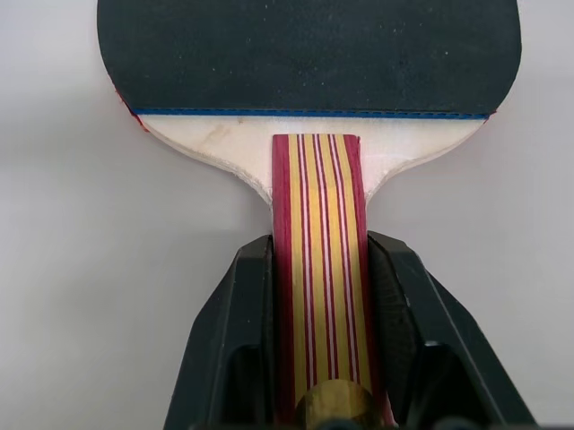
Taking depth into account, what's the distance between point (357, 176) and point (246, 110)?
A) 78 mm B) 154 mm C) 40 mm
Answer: C) 40 mm
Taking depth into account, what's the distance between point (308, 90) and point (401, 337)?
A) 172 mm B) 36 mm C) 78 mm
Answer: C) 78 mm
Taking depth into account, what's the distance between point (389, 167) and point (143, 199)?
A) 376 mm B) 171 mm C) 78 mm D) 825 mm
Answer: C) 78 mm
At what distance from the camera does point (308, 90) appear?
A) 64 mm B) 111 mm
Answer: B) 111 mm
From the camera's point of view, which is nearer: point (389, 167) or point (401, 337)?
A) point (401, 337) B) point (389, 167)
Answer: A) point (401, 337)
